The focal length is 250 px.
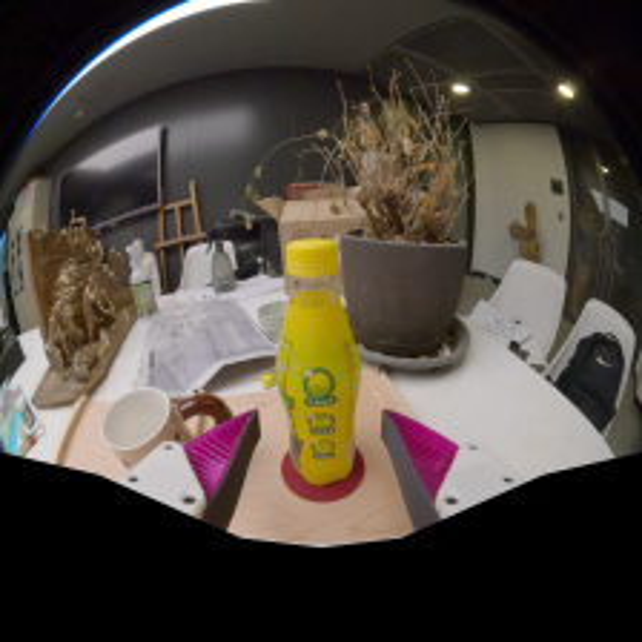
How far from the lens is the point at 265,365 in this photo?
1.395 feet

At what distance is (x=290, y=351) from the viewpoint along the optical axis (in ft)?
0.518

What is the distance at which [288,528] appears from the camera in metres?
0.172

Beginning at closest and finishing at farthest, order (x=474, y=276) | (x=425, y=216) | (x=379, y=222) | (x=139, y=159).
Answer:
(x=425, y=216)
(x=379, y=222)
(x=139, y=159)
(x=474, y=276)

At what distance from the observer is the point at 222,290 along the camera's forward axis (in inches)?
30.74

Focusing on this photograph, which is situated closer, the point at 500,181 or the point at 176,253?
the point at 176,253

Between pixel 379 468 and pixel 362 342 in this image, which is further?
pixel 362 342

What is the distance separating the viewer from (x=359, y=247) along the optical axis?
349 mm

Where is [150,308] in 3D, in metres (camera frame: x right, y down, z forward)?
(-0.498, -0.035, 0.606)

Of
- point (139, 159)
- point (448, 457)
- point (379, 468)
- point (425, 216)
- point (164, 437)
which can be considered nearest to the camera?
point (448, 457)

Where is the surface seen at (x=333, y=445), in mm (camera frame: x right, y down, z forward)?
(10, 103, 188)

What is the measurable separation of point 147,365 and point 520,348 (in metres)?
1.251

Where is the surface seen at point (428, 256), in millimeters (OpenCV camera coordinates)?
(145, -86, 310)

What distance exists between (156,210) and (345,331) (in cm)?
250.8

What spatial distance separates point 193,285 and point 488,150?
13.675 feet

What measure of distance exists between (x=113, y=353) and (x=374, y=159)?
2.254 ft

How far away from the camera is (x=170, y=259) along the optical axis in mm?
2058

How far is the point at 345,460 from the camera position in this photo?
0.677ft

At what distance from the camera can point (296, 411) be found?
6.77 inches

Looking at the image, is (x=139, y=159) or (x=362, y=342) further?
(x=139, y=159)

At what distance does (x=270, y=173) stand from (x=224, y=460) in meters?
2.421

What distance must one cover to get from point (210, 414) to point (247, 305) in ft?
1.629

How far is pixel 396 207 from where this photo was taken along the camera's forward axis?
35.4 cm
